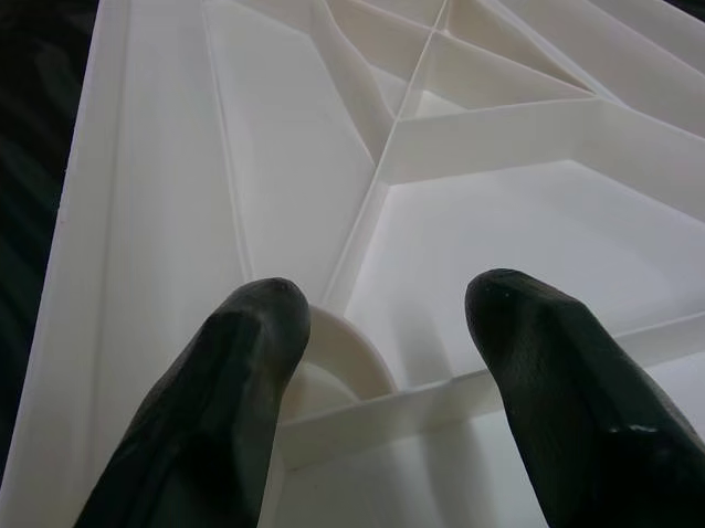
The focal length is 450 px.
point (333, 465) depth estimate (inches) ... 5
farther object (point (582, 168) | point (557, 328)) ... point (582, 168)
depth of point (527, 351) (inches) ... 3
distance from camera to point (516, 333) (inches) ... 3
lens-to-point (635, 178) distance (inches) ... 8
